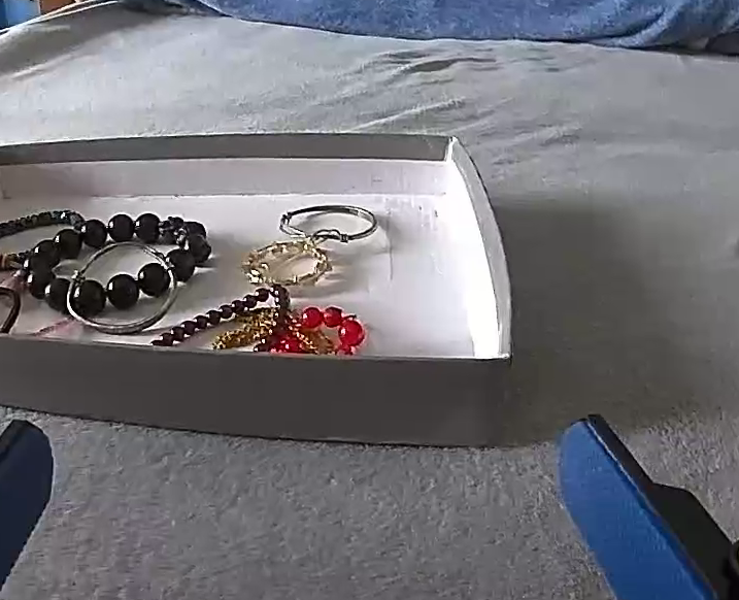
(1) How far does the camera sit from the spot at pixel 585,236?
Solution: Approximately 328mm.
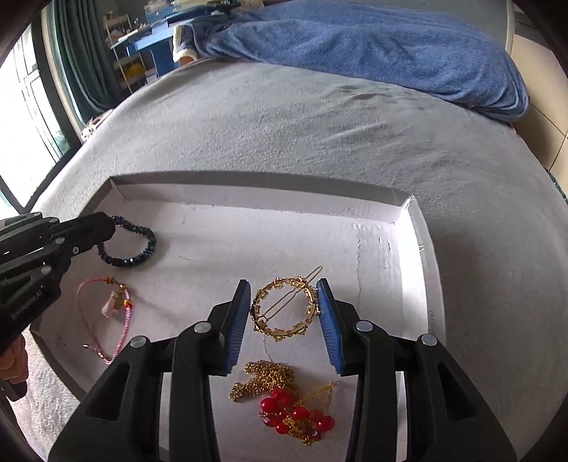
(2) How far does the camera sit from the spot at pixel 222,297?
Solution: Approximately 139mm.
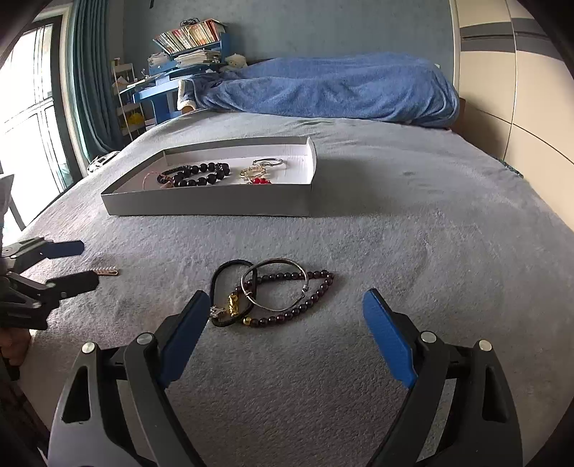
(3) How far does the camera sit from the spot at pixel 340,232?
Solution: Approximately 205mm.
